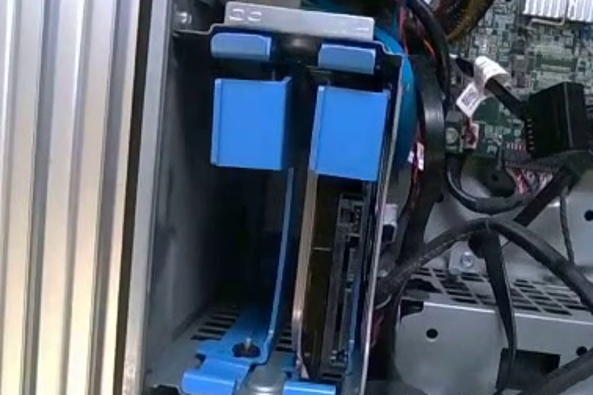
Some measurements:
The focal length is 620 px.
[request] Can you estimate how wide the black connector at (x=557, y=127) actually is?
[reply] Roughly 1.2 centimetres.
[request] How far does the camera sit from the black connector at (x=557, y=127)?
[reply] Roughly 12.4 centimetres.
